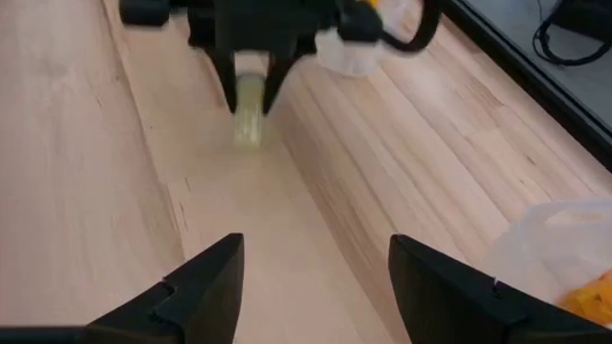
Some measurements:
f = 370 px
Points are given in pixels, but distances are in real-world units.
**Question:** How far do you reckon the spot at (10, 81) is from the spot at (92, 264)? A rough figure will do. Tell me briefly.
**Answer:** 9 inches or so.

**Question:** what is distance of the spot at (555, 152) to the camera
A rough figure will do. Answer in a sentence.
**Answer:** It's roughly 15 inches from the lens.

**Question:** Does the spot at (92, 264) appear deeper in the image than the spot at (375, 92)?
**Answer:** no

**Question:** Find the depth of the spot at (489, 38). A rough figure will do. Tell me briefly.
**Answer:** Looks like 17 inches.

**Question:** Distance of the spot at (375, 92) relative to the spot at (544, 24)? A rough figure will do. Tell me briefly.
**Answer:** About 78 inches.

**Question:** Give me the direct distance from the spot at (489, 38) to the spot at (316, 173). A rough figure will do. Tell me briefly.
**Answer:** Roughly 11 inches in a straight line.

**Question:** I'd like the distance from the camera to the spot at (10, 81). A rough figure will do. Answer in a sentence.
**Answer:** Its depth is about 14 inches.

